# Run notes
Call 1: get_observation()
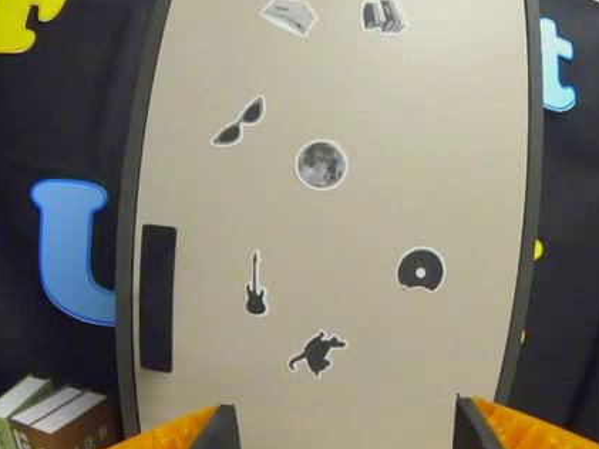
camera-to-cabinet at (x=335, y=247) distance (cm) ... 40.3
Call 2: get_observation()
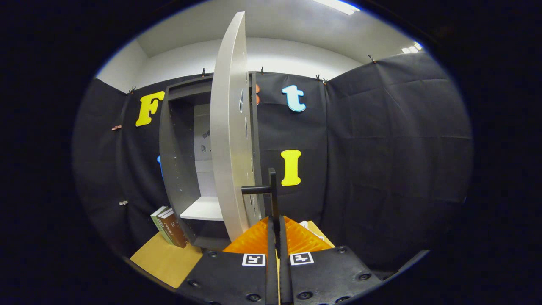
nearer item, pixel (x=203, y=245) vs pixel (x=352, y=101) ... pixel (x=203, y=245)
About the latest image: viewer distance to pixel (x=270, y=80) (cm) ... 101.2
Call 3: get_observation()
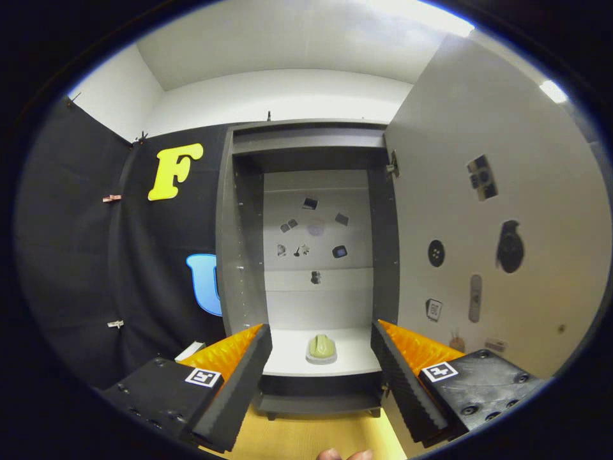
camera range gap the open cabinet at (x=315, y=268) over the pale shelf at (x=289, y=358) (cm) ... 22.2
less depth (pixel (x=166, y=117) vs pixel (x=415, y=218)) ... pixel (x=415, y=218)
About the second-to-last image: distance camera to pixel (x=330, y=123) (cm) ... 111.4
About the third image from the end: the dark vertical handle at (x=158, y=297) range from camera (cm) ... 39.1
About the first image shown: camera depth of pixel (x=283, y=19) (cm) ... 39.5
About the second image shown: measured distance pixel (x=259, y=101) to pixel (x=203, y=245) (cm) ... 113.2
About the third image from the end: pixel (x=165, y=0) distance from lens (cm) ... 39.4
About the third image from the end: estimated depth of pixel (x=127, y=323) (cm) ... 40.0
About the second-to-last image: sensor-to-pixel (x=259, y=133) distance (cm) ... 101.5
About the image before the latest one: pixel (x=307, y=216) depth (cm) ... 117.1
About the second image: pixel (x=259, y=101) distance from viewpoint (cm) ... 99.6
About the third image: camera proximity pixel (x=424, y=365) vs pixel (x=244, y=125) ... pixel (x=424, y=365)
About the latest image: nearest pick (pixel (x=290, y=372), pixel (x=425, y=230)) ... pixel (x=425, y=230)
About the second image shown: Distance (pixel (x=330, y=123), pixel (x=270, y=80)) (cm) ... 66.8
